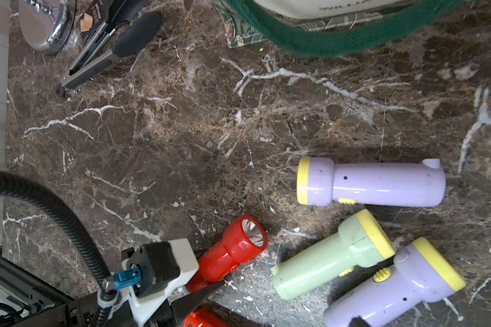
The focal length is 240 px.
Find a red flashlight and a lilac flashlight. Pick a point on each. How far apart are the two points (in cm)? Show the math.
Red flashlight: pixel (243, 242), depth ≈ 25.9 cm
Lilac flashlight: pixel (387, 184), depth ≈ 21.0 cm
Offset across the image ≈ 13.9 cm
Depth offset = 25.9 - 21.0 = 4.9 cm
Straight-line distance = √(offset across the image² + depth offset²) = √(13.9² + 4.9²) = 14.7 cm
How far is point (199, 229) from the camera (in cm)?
33.5
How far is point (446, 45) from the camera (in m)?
0.217
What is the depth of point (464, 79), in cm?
21.3
